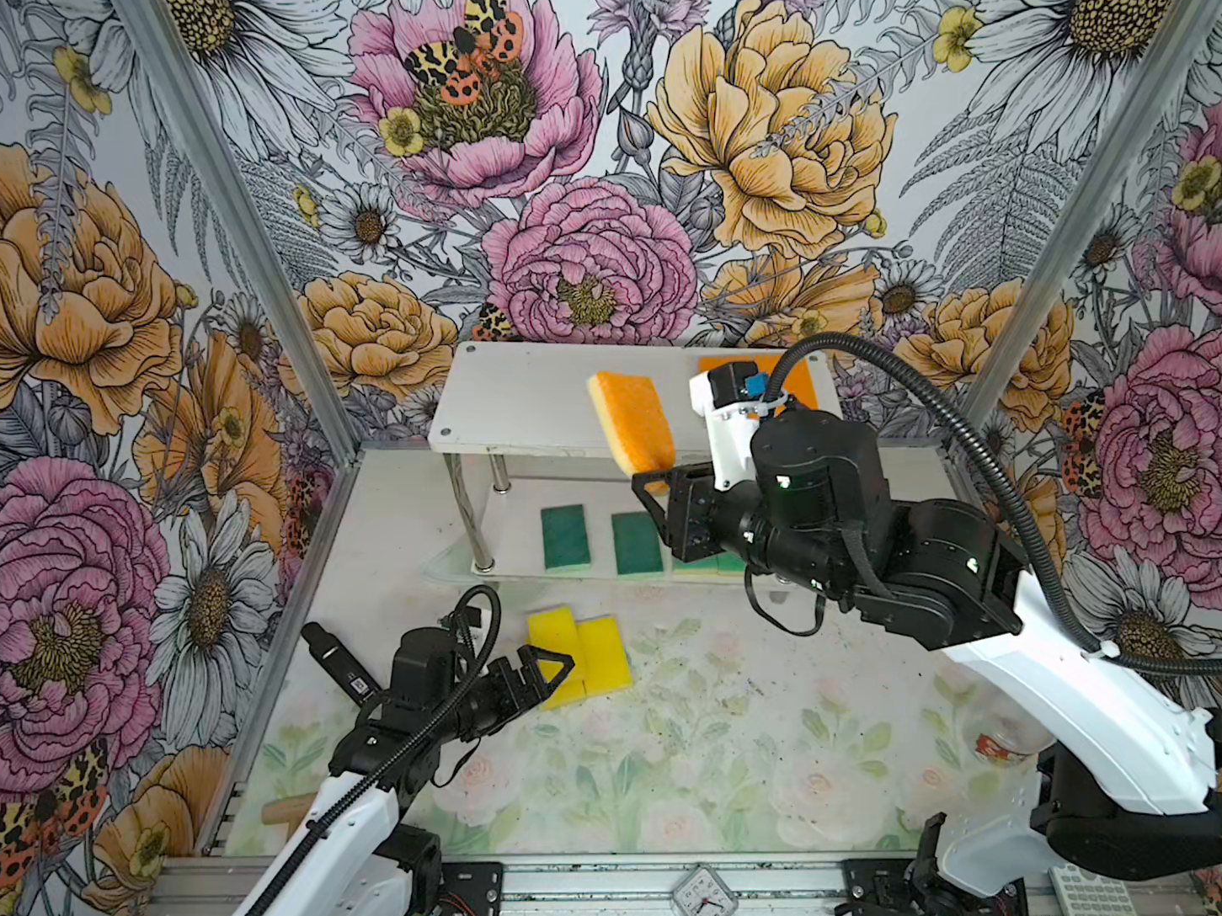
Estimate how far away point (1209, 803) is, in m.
0.386
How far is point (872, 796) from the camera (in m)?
0.832
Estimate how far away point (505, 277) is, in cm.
102.2
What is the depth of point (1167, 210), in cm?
80.6
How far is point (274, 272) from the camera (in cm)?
98.9
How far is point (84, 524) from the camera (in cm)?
66.9
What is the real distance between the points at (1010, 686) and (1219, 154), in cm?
74.9
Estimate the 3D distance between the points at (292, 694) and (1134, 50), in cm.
139.8
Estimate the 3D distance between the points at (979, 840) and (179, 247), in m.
1.116
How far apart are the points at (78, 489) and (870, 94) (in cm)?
104.2
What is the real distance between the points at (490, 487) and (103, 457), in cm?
51.5
